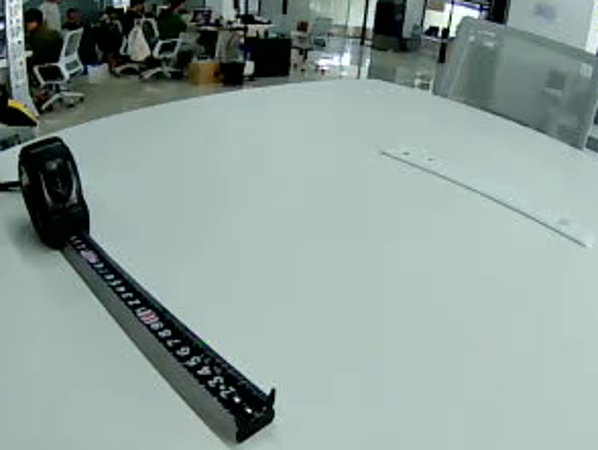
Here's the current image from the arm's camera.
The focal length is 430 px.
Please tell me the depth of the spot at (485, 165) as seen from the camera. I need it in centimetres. About 61.5 centimetres.
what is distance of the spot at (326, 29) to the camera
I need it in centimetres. The depth is 560.5 centimetres.
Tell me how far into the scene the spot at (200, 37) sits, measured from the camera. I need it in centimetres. Estimated at 462.7 centimetres.
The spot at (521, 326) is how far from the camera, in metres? 0.286 metres from the camera.
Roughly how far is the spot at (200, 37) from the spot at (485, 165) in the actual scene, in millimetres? roughly 4749 millimetres
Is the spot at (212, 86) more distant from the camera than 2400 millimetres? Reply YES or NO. YES
